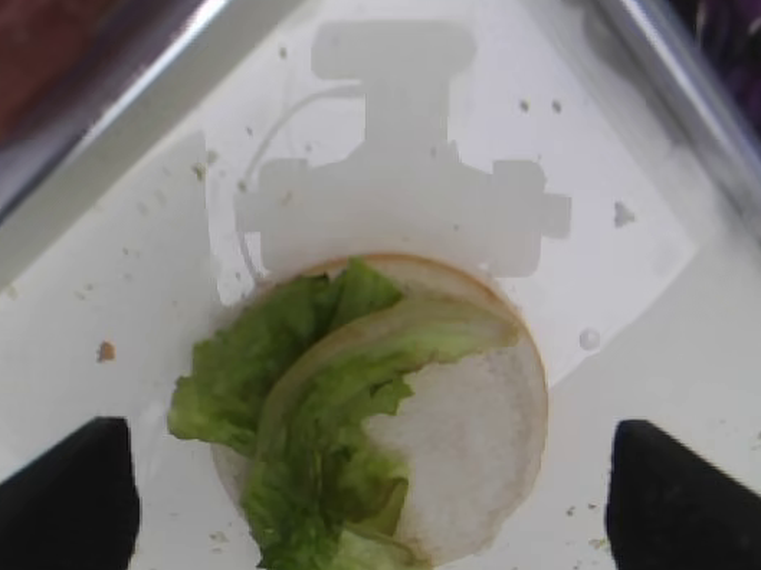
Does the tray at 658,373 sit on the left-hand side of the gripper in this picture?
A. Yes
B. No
B.

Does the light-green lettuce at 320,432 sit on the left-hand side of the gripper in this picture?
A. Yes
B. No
A.

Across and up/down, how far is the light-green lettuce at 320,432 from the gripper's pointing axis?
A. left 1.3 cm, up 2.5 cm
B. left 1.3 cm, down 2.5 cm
B.

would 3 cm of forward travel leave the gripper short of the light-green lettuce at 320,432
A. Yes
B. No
A.

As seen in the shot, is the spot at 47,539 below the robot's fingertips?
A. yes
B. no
A.

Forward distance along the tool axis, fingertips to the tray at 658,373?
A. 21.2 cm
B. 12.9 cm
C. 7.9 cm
C.

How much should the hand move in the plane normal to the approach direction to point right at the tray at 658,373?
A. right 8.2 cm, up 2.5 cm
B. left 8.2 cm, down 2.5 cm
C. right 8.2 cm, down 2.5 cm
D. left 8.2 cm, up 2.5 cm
C.

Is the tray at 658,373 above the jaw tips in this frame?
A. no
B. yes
B.

